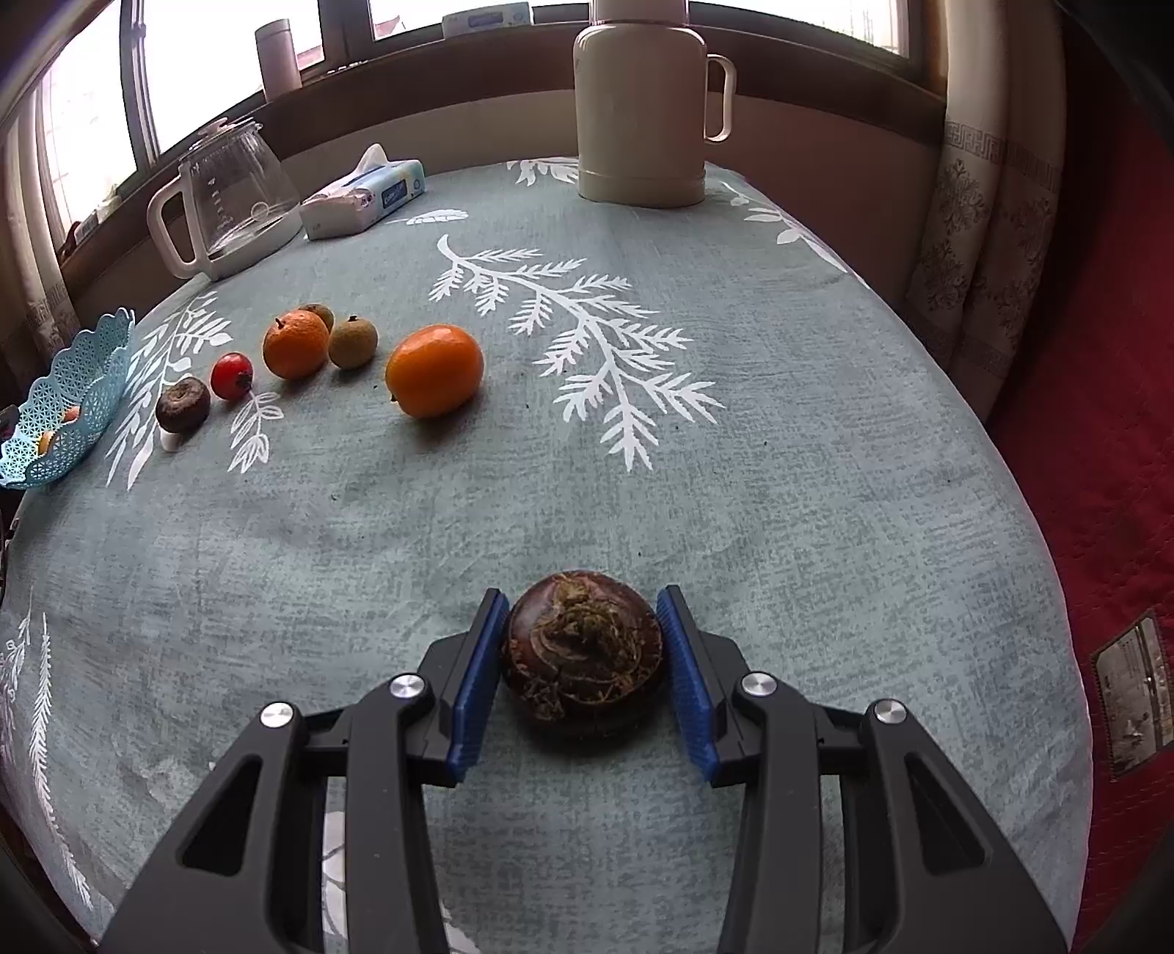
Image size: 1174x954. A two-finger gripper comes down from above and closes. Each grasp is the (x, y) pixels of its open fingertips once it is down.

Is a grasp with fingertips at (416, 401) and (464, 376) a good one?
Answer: No

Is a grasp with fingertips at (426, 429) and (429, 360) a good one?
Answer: Yes

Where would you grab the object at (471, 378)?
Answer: [[376, 420], [504, 360]]

